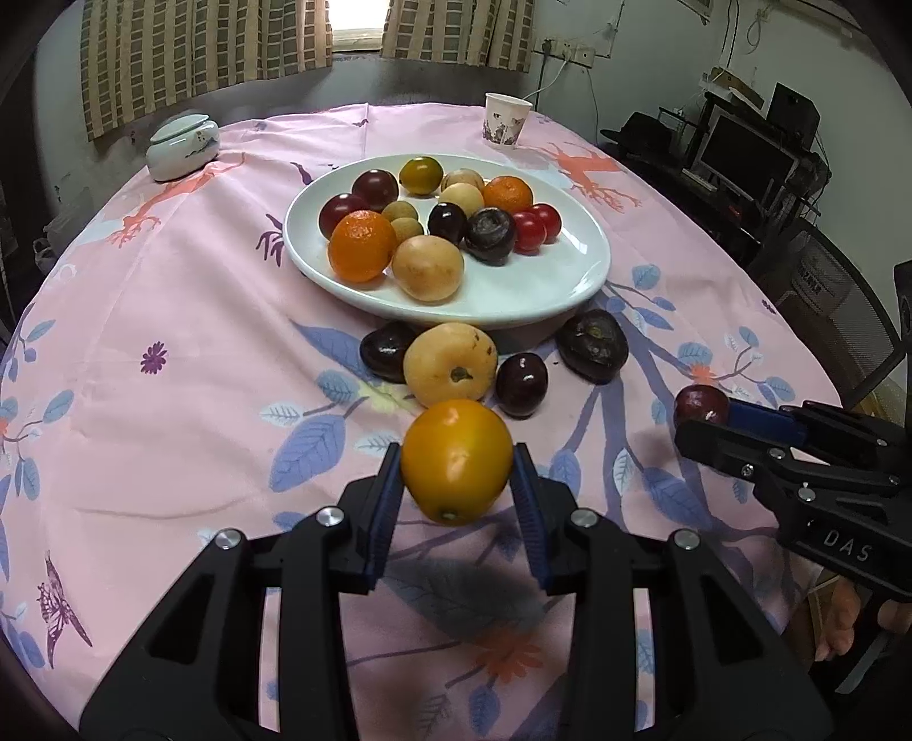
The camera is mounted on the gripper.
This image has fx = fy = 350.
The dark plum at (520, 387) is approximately 2.7 cm in width.
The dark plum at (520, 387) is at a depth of 17.0 cm.
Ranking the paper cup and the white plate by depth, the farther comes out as the paper cup.
